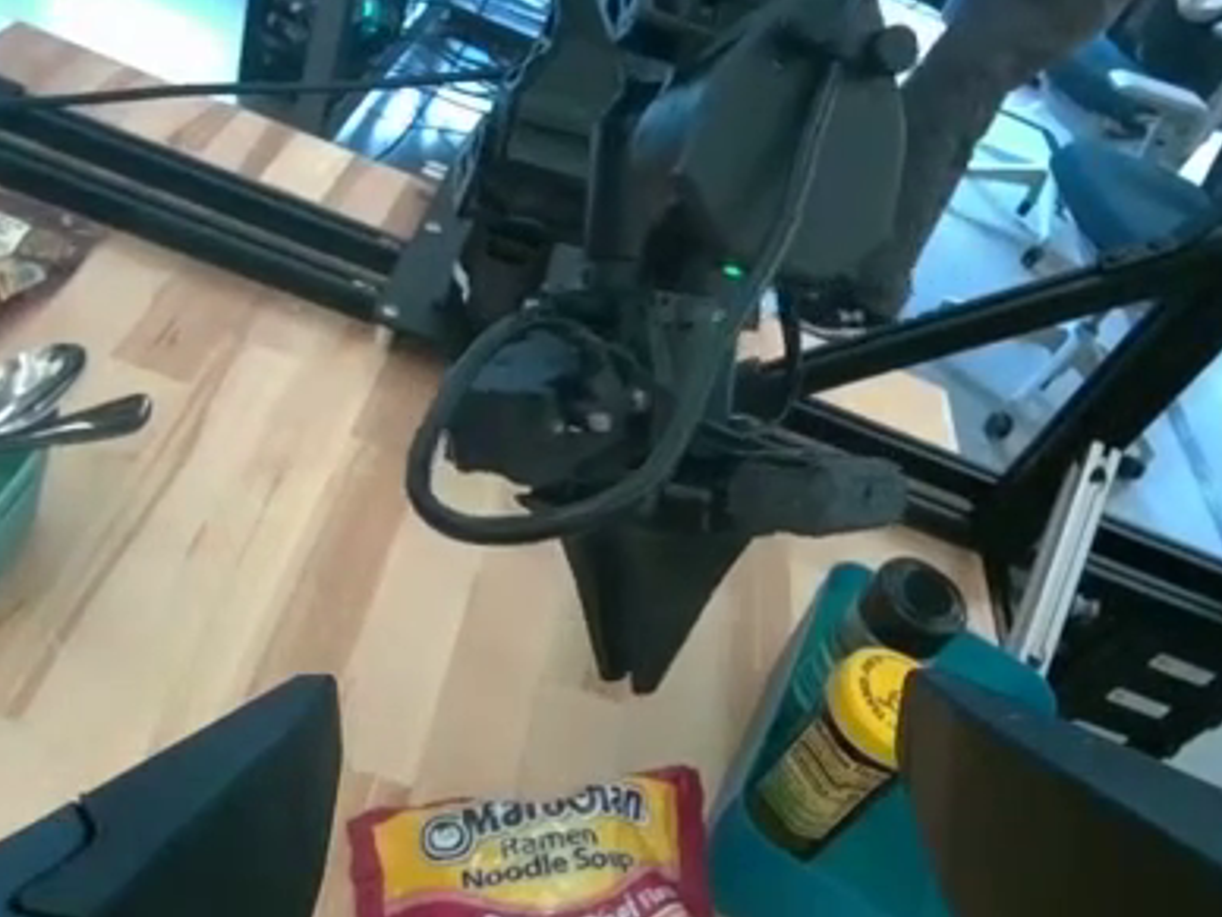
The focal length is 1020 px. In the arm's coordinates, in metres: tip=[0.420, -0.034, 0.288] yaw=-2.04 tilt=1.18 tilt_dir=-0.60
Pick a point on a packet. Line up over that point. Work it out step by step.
Packet: at (540, 909)
Spot straight below the gripper: below the image
Offset right in the image ≈ 0.065 m
Offset up in the image ≈ 0.108 m
Image right, in the arm's axes = (cos(yaw), sin(yaw)) = (cos(-2.04), sin(-2.04)) = (-0.452, -0.892)
Image up, in the arm's axes = (-sin(yaw), cos(yaw)) = (0.892, -0.452)
Move = offset right * image right + offset up * image up = 0.065 * (-0.452, -0.892) + 0.108 * (0.892, -0.452) = (0.067, -0.107) m
Goal = tip + move = (0.420, -0.034) + (0.067, -0.107) = (0.487, -0.141) m
Distance to move = sqrt(0.067^2 + (-0.107)^2) = 0.126 m
Lined up before moving (within 0.02 m)? 0.126 >= 0.02, so no
